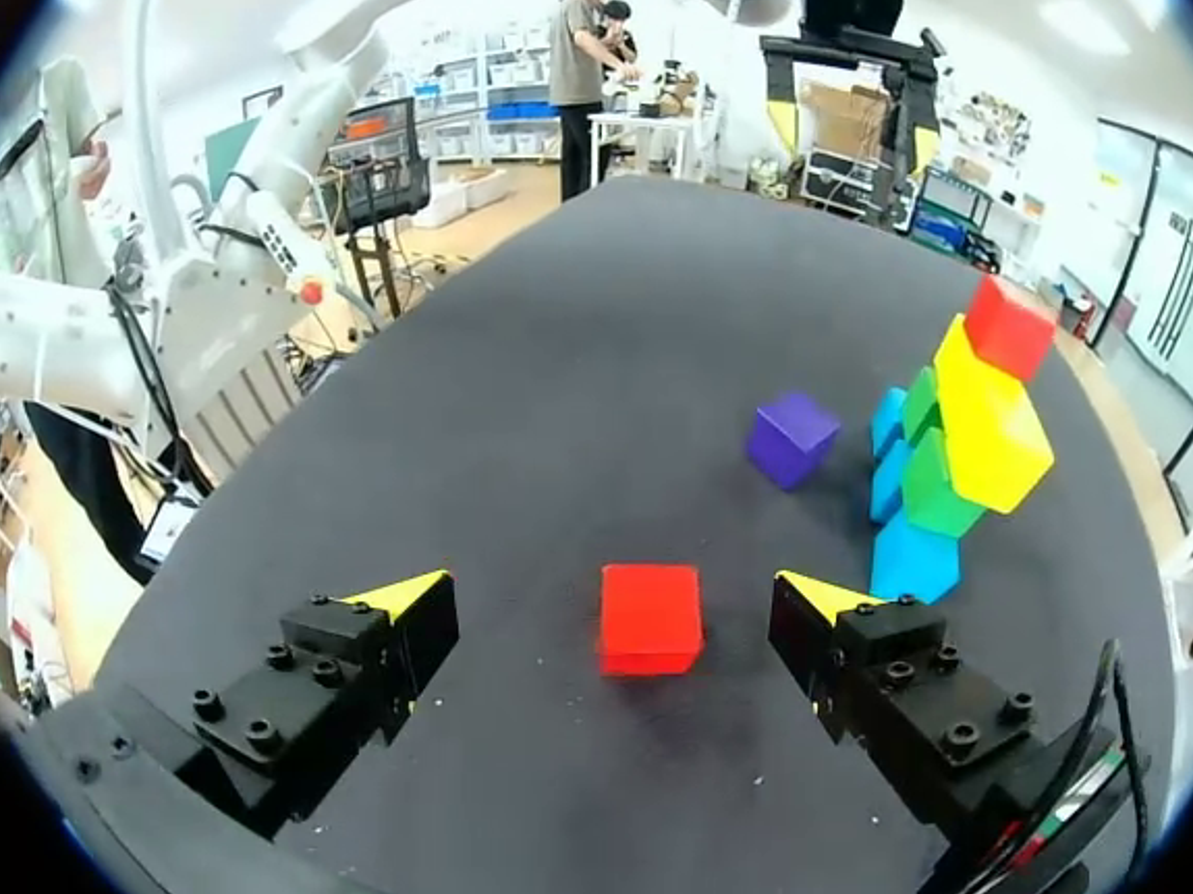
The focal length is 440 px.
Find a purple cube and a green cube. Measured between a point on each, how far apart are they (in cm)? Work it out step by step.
Purple cube: at (793, 430), depth ~ 18.4 cm
Green cube: at (932, 503), depth ~ 13.4 cm
Difference across the image ~ 4.9 cm
Depth difference = 18.4 - 13.4 = 5.0 cm
Total distance = sqrt(difference across the image**2 + depth difference**2) = sqrt(4.9**2 + 5.0**2) = 7.0 cm
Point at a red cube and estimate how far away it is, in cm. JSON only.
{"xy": [650, 600], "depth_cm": 12.6}
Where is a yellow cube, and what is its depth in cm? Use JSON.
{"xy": [1001, 455], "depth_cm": 10.5}
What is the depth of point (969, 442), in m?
0.119
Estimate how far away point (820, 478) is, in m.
0.203
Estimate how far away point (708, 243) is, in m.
0.411
